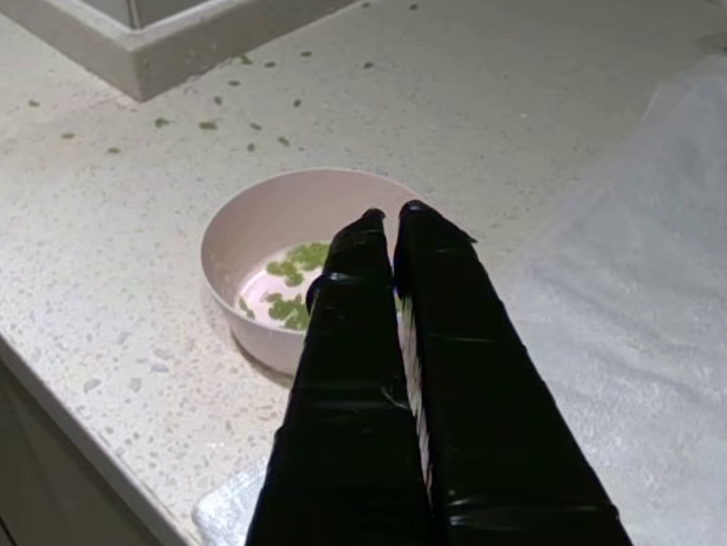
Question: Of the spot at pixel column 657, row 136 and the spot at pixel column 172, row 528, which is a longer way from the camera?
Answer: spot at pixel column 657, row 136

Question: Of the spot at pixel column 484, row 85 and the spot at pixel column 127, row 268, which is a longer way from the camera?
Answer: spot at pixel column 484, row 85

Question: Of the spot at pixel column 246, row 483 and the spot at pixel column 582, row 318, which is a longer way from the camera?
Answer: spot at pixel column 582, row 318

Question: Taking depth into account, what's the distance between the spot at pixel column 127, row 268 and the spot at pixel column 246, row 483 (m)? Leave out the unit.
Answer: 0.167

